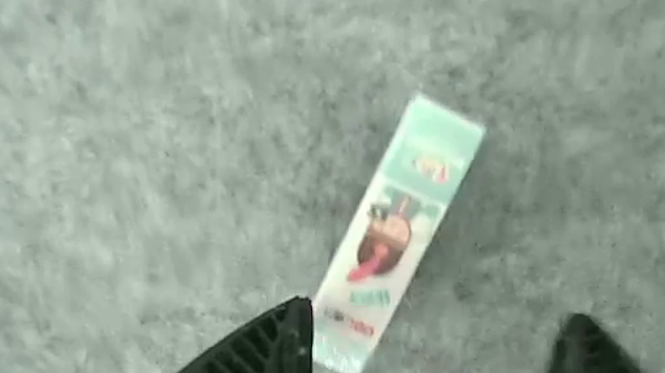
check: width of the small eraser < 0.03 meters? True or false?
true

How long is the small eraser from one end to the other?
0.068 meters

